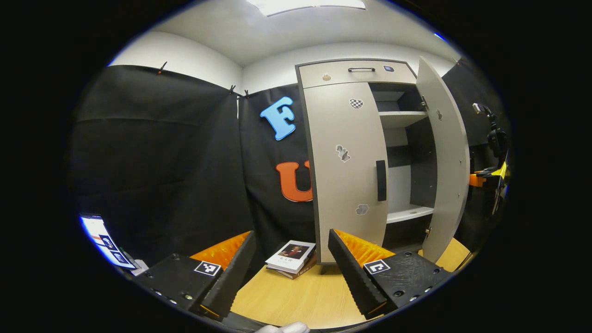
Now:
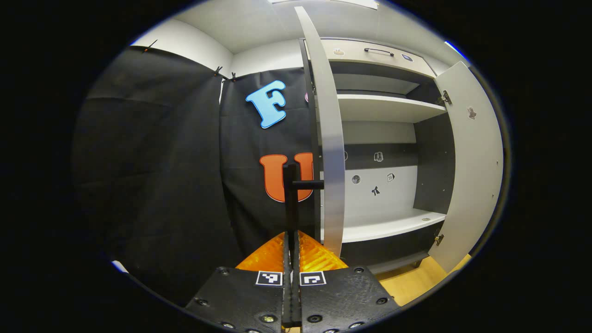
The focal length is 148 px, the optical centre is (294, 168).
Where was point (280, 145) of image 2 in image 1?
[292, 154]
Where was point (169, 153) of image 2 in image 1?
[200, 164]
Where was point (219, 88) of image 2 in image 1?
[235, 105]
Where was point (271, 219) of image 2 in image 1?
[287, 217]
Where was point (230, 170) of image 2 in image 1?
[251, 176]
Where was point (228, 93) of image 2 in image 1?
[244, 109]
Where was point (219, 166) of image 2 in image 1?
[241, 173]
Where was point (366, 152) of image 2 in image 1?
hidden
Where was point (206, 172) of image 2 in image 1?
[231, 178]
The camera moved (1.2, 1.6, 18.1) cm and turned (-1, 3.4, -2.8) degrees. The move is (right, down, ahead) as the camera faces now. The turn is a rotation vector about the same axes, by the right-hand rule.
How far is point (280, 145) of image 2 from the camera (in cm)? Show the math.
Same point in image 1: (292, 154)
Lens distortion: small
With the camera's turn undone = (292, 154) rotated by (1, -3.4, 2.8) degrees = (284, 151)
Shift in y = 151 - 145 = 6 px, too small to triangulate
Depth by eye: about 76.2 cm
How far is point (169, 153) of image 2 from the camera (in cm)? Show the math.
Same point in image 1: (200, 164)
Lens distortion: too large to triangulate
Depth by eye: about 50.4 cm
